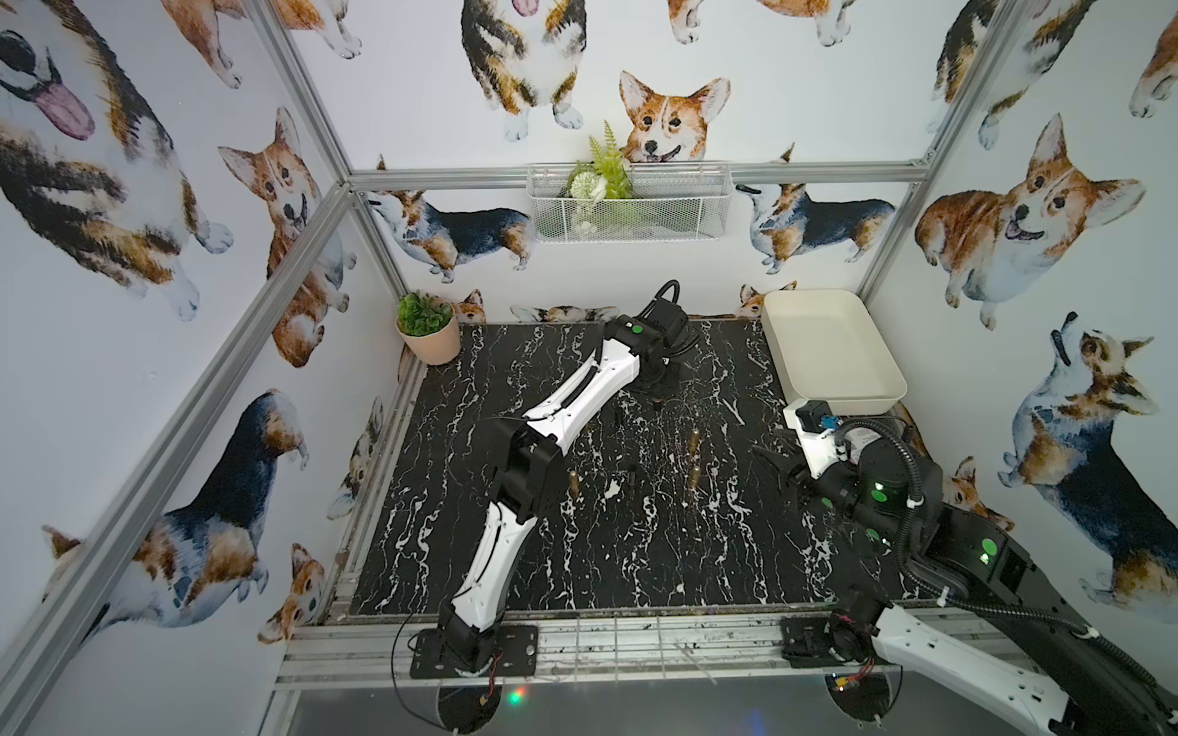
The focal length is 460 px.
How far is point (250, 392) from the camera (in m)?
0.71
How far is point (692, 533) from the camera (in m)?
0.88
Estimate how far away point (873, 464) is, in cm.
46.5
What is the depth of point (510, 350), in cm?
118.5
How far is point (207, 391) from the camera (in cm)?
58.5
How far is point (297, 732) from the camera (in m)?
0.70
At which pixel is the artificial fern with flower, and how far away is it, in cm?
(603, 178), 83.3 cm
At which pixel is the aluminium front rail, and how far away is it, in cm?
(732, 651), 75.7 cm
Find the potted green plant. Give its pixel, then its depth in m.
(428, 322), 1.055 m
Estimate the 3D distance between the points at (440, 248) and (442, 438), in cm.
44.7
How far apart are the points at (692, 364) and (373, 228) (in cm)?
79.8
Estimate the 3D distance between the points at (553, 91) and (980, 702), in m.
1.09
